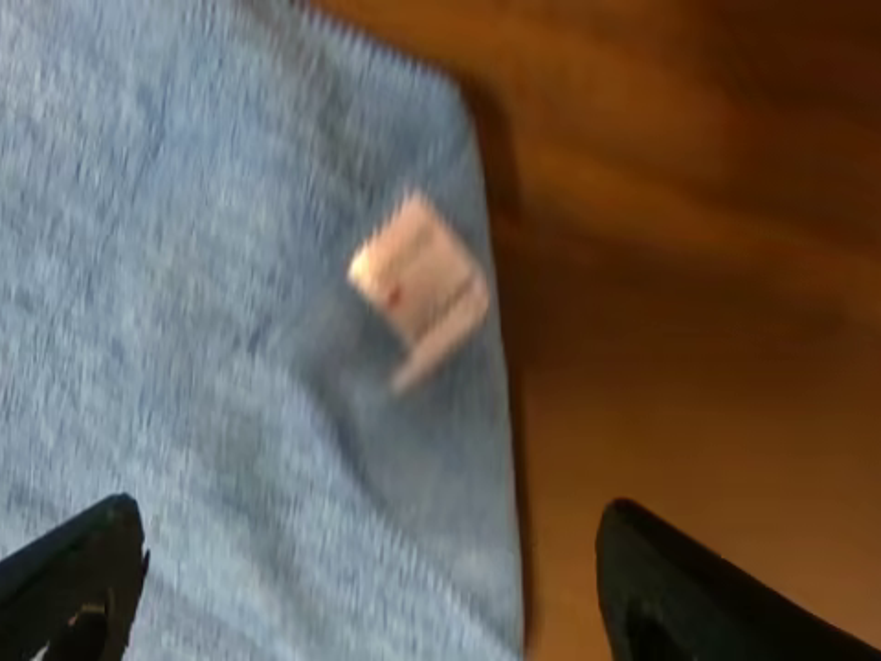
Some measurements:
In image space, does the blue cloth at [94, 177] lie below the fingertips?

No.

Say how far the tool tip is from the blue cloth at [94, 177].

Roughly 0.112m.

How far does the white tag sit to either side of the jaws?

0.012m to the right.

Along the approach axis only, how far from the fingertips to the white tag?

Roughly 0.064m.

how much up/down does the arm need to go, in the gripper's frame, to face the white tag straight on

0.023m up.

